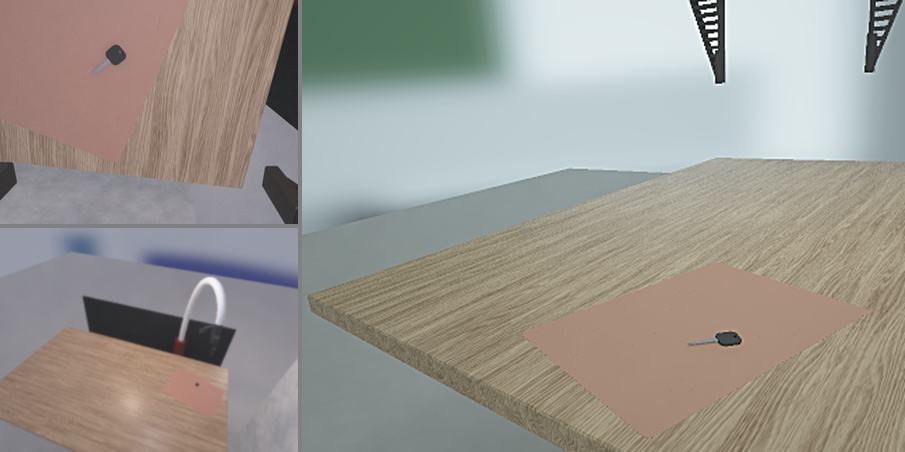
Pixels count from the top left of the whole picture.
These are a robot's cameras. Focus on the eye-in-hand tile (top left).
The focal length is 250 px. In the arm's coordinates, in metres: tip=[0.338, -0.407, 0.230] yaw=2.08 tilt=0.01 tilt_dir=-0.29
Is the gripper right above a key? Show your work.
Key: at (112, 57)
Spot straight below the gripper: (159, 70)
Error right in the image ~ -0.064 m
Error up in the image ~ 0.017 m
Image right, in the arm's axes = (cos(yaw), sin(yaw)) = (cos(2.08), sin(2.08)) = (-0.487, 0.873)
Image up, in the arm's axes = (-sin(yaw), cos(yaw)) = (-0.873, -0.487)
Move = error right * image right + error up * image up = -0.064 * (-0.487, 0.873) + 0.017 * (-0.873, -0.487) = (0.016, -0.064) m
Goal = tip + move = (0.338, -0.407) + (0.016, -0.064) = (0.354, -0.471) m
Length of the move = sqrt(0.016**2 + (-0.064)**2) = 0.066 m
Lined up (within 0.02 m)? 0.066 >= 0.02, so no
